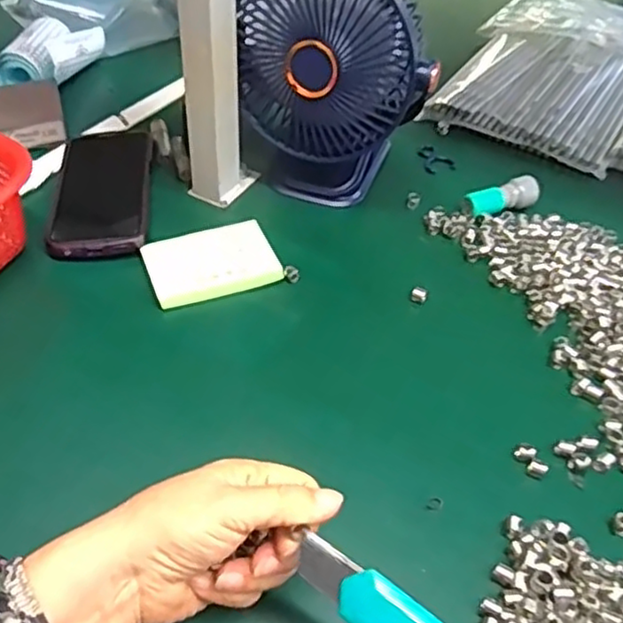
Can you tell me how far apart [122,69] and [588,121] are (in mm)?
510

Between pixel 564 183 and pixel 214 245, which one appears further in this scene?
pixel 564 183

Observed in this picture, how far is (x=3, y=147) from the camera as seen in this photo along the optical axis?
19.43 inches

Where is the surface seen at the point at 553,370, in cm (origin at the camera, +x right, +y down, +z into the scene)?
(16.1, 4.1, 46.8)

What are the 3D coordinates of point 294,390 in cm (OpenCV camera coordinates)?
(-1.2, 5.2, 44.0)

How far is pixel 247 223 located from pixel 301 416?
0.190m

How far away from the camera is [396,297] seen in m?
0.513

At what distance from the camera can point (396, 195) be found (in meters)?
0.609

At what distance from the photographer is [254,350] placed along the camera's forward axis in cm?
46.1

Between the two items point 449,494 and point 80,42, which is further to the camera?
point 80,42

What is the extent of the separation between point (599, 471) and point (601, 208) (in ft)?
0.921

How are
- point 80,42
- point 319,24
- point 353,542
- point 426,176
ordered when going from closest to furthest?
1. point 353,542
2. point 319,24
3. point 426,176
4. point 80,42

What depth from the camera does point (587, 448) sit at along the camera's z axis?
16.43 inches

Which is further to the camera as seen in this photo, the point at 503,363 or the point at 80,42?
the point at 80,42

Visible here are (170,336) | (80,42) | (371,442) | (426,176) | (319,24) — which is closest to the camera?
(371,442)

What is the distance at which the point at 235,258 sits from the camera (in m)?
0.518

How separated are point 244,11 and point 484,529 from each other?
1.292ft

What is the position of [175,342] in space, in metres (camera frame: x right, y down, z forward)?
(-0.095, 0.022, 0.461)

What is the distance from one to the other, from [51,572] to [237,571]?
0.265 feet

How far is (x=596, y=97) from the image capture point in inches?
28.36

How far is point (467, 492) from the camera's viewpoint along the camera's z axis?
39.3 centimetres

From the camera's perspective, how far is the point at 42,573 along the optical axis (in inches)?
10.49

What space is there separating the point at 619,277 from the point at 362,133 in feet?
0.736
